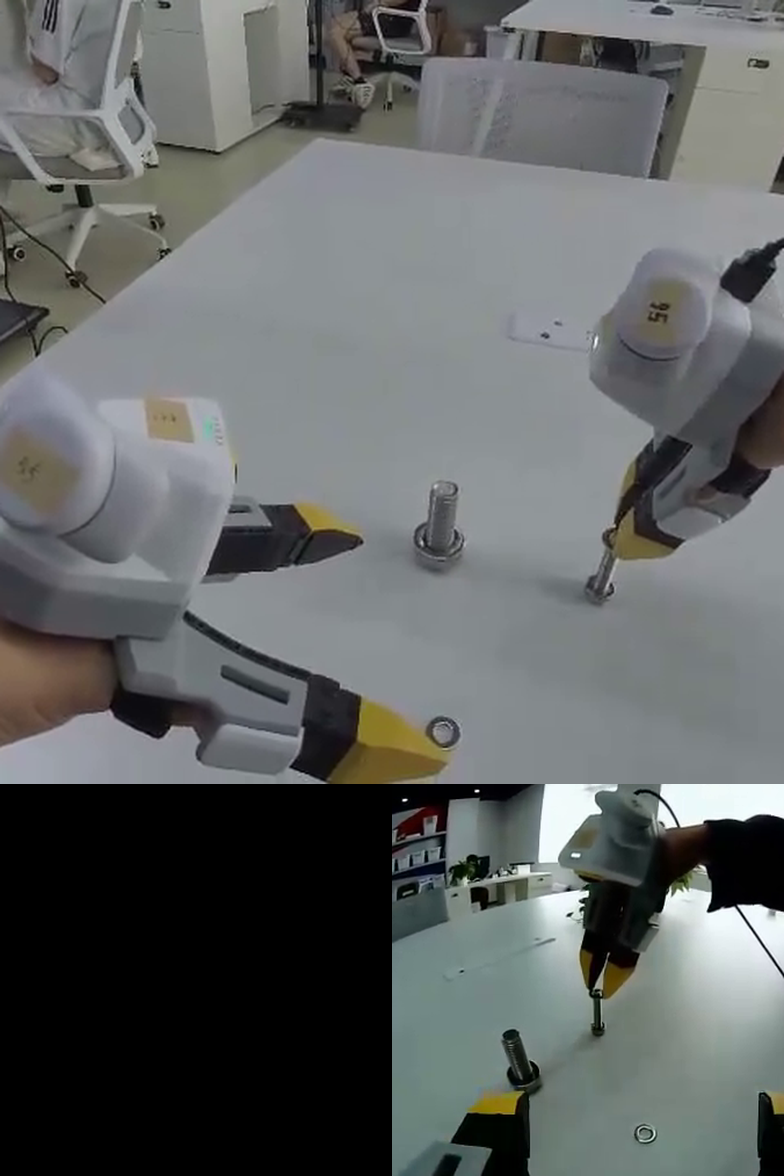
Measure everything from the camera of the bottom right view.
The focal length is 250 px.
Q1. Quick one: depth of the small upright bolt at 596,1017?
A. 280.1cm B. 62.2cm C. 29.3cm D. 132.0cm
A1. C.

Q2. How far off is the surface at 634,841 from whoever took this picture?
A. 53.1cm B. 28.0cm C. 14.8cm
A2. C.

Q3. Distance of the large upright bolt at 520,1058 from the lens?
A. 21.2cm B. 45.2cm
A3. A.

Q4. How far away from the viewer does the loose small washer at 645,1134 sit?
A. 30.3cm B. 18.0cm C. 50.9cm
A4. B.

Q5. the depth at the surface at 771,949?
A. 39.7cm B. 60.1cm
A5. B.

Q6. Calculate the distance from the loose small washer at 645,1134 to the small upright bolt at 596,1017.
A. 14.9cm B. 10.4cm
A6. A.

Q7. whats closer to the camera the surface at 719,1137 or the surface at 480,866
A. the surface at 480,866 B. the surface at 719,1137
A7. B.

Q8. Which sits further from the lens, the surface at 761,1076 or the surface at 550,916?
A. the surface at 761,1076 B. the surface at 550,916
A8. B.

